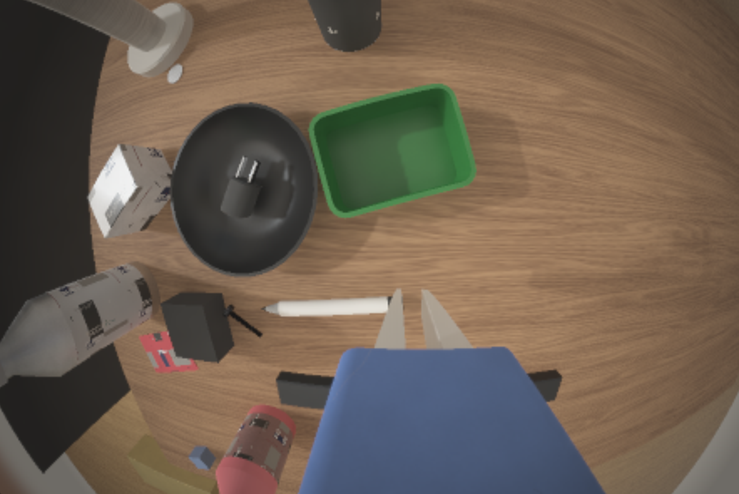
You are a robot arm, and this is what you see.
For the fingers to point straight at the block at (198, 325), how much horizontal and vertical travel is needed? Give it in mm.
left: 188 mm and down: 52 mm

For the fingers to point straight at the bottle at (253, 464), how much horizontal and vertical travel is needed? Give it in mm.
left: 137 mm and down: 170 mm

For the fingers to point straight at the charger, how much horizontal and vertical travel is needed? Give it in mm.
left: 127 mm and up: 62 mm

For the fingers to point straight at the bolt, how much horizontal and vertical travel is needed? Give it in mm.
left: 155 mm and down: 55 mm

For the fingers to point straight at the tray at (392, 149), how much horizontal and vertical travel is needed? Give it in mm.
left: 12 mm and up: 95 mm

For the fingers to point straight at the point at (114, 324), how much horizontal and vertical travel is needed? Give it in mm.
left: 269 mm and down: 45 mm

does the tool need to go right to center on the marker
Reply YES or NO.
NO

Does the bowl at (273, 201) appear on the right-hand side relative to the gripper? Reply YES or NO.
NO

